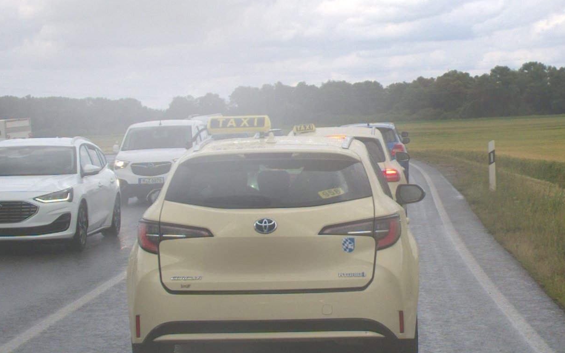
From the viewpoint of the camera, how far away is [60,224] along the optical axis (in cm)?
2001

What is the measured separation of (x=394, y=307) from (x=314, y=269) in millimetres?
490

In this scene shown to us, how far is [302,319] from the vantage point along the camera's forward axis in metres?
8.73

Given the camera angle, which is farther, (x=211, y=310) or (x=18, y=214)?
(x=18, y=214)

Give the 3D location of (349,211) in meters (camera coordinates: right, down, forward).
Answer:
(0.37, 0.19, 8.81)

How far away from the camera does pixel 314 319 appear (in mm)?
8732

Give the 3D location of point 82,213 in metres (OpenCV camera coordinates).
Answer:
(-2.52, 0.47, 20.16)

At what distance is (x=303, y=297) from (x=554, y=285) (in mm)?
6390

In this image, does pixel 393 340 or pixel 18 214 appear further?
pixel 18 214

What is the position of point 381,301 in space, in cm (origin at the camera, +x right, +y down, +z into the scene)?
(55, 69, 876)

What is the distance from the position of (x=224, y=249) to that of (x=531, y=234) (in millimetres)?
12068

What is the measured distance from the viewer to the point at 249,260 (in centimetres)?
888

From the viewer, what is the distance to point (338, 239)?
347 inches

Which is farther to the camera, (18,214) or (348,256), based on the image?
(18,214)

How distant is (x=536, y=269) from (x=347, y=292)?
7.70m

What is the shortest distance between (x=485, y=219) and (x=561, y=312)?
436 inches

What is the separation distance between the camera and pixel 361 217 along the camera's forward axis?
29.1ft

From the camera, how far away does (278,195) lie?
9.59 meters

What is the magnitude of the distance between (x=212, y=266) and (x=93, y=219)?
1154cm

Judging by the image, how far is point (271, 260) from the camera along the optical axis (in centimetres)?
885

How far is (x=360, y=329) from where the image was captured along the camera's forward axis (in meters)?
8.72
